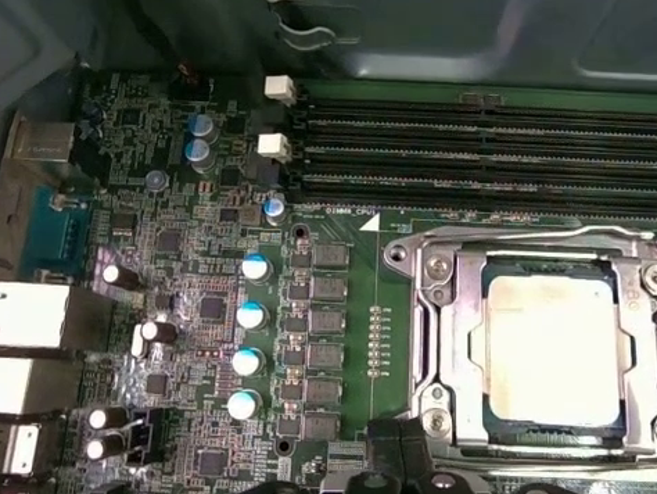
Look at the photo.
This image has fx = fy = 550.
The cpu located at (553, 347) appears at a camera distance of 16.1 cm.
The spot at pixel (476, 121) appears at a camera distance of 18.3 cm.
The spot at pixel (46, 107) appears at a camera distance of 17.8 cm.
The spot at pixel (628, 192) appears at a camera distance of 17.7 cm.
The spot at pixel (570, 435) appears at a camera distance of 15.9 cm.
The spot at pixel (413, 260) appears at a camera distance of 17.5 cm.
